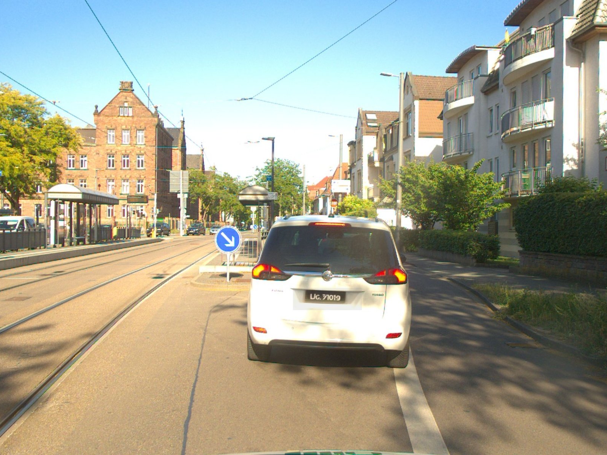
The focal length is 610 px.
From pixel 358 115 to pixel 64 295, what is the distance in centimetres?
5907

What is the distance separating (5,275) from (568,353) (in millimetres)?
16358

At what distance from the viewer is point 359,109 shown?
6922 centimetres

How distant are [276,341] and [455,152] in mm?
32227

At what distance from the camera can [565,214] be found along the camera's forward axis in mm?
16298

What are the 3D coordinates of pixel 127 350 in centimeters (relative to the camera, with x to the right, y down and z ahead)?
(-214, 143, 744)

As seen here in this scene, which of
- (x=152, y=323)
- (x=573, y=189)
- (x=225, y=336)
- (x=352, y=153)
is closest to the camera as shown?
(x=225, y=336)

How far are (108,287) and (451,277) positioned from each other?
396 inches

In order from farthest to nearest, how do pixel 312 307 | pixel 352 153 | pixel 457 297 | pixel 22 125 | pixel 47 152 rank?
1. pixel 352 153
2. pixel 47 152
3. pixel 22 125
4. pixel 457 297
5. pixel 312 307

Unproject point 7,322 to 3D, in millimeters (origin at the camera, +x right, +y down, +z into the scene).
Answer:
(-4587, 1405, 9481)

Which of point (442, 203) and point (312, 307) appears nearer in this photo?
point (312, 307)

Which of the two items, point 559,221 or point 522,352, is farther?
point 559,221

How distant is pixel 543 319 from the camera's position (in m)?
9.95

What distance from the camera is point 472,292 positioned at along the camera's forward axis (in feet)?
49.3

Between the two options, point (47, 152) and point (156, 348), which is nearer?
point (156, 348)

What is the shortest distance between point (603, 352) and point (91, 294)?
10246 mm

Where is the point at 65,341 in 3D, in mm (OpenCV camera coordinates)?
(-3119, 1428, 8013)

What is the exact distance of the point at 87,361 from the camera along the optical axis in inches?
272

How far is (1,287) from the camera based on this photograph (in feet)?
48.8

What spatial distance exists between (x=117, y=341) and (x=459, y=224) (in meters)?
23.2

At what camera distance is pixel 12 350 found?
24.3ft

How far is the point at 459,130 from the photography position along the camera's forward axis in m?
38.3

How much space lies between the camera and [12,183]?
51.0 metres
